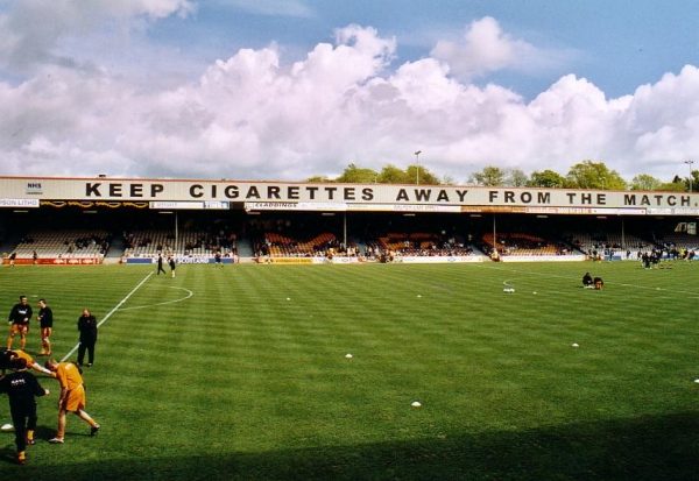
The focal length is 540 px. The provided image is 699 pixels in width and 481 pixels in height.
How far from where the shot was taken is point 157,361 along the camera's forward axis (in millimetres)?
13922

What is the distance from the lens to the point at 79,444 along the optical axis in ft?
29.0

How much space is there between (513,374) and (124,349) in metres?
10.5

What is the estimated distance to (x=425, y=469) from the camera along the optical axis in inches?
308

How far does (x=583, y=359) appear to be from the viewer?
14164 millimetres

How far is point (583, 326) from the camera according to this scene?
1880 centimetres

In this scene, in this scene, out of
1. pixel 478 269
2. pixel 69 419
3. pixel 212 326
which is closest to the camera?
pixel 69 419

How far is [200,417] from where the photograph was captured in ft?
32.5

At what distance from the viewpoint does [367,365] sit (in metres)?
13.6

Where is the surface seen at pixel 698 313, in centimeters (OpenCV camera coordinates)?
(1386, 292, 2141)

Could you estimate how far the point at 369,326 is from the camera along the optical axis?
1891 cm

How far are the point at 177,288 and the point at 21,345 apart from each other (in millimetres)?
15540

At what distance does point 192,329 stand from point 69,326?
4.54m

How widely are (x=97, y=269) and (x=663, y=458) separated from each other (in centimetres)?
4627

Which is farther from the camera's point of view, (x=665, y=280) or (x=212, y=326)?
(x=665, y=280)

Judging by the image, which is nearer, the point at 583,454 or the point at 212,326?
the point at 583,454

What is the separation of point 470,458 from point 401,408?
7.87ft

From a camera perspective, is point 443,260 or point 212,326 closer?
point 212,326

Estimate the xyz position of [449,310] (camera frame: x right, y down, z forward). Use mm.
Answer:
(4205, 2951, 22750)

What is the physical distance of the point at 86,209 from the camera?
196ft

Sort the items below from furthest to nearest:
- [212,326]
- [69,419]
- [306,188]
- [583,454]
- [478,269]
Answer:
[306,188]
[478,269]
[212,326]
[69,419]
[583,454]

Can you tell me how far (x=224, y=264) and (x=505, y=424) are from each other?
1820 inches

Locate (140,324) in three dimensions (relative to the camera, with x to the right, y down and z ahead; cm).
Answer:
(-744, 298, 1917)
